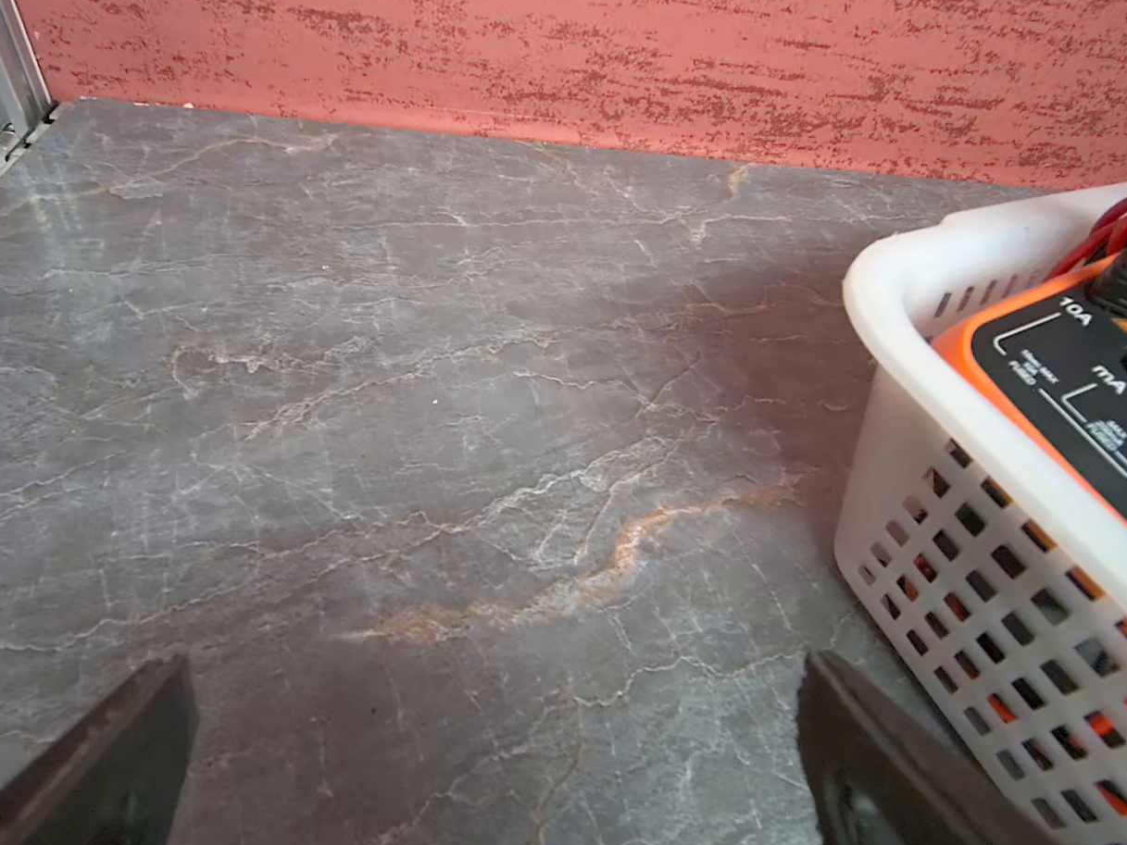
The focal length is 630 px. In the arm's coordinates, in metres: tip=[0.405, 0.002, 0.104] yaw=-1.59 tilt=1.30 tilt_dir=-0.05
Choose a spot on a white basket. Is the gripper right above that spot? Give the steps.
White basket: at (1030, 590)
Where the gripper would land: (450, 839)
Gap right in the image ~ 0.122 m
Gap up in the image ~ 0.030 m
Image right, in the arm's axes = (cos(yaw), sin(yaw)) = (cos(-1.59), sin(-1.59)) = (-0.019, -1.000)
Image up, in the arm's axes = (-sin(yaw), cos(yaw)) = (1.000, -0.019)
Move = gap right * image right + gap up * image up = 0.122 * (-0.019, -1.000) + 0.030 * (1.000, -0.019) = (0.028, -0.123) m
Target = tip + move = (0.405, 0.002) + (0.028, -0.123) = (0.433, -0.121) m
Length of the move = sqrt(0.028**2 + (-0.123)**2) = 0.126 m
Lined up (within 0.02 m)? 0.126 >= 0.02, so no
